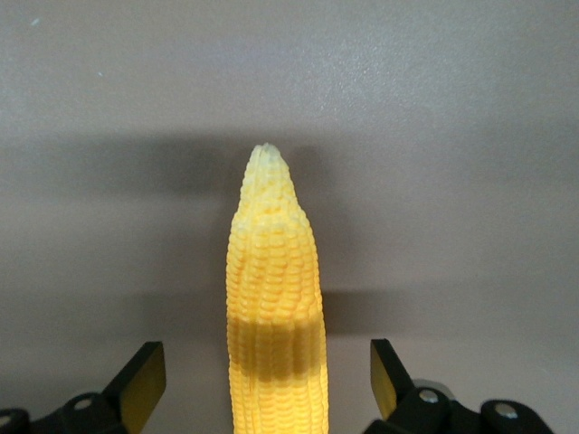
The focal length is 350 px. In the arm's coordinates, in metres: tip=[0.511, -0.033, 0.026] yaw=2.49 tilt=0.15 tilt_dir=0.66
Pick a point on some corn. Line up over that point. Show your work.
Corn: at (276, 330)
Spot straight below the gripper: (268, 345)
Error right in the picture ≈ 0.005 m
Error up in the picture ≈ 0.016 m
Picture right, in the arm's axes = (cos(yaw), sin(yaw)) = (cos(2.49), sin(2.49)) = (-0.795, 0.606)
Picture up, in the arm's axes = (-sin(yaw), cos(yaw)) = (-0.606, -0.795)
Move = error right × picture right + error up × picture up = 0.005 × (-0.795, 0.606) + 0.016 × (-0.606, -0.795) = (-0.014, -0.010) m
Goal = tip + move = (0.511, -0.033) + (-0.014, -0.010) = (0.497, -0.043) m
Distance to move = √((-0.014)² + (-0.010)²) = 0.017 m
Lined up before moving (within 0.02 m)? 0.017 < 0.02, so yes
